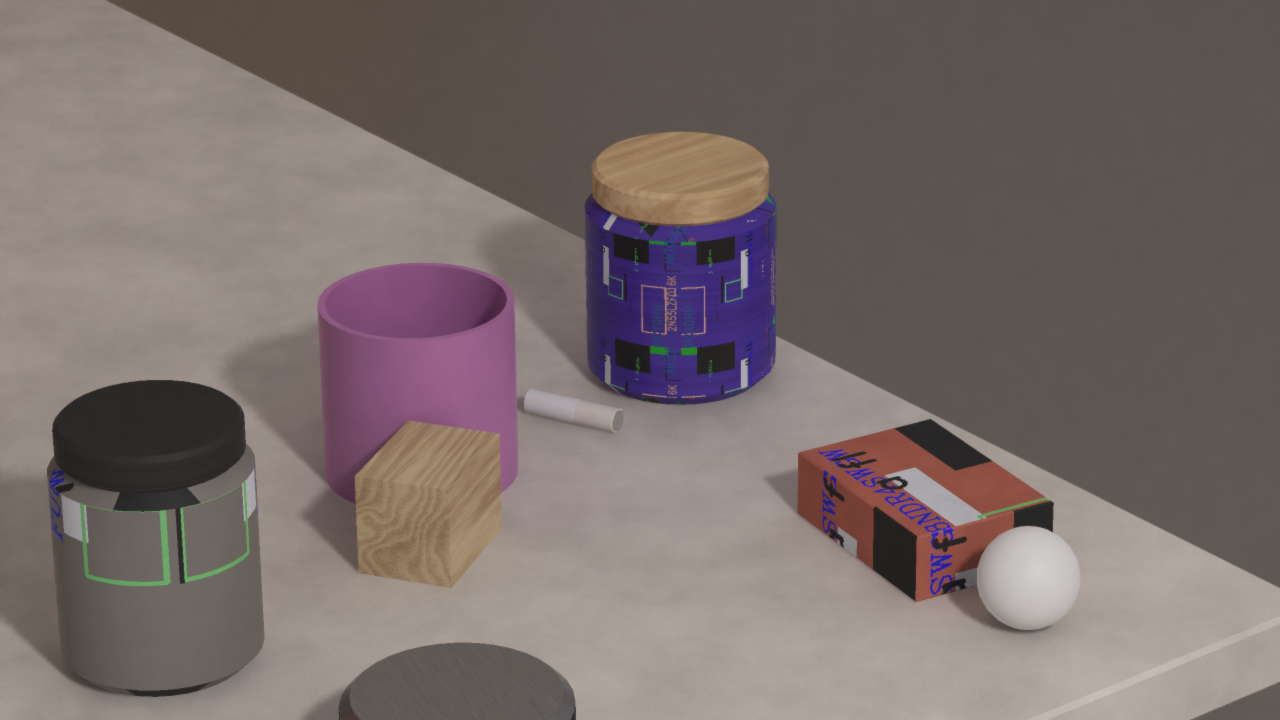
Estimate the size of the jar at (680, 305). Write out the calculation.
True size ≈ 12.0 cm
Opposite edges: (680, 132), (680, 404)
Size in pixels = 404 − 132 = 272 px
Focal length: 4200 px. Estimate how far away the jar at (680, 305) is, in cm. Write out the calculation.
Distance from the camera = focal length × true size / size in pixels = 4200 × 12.0 / 272 = 185.3 cm
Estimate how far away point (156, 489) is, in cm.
154.3
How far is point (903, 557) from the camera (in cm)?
164.5
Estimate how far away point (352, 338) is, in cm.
169.7
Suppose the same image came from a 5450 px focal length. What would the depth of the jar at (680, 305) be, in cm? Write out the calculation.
Distance from the camera = focal length × true size / size in pixels = 5450 × 12.0 / 272 = 240.4 cm
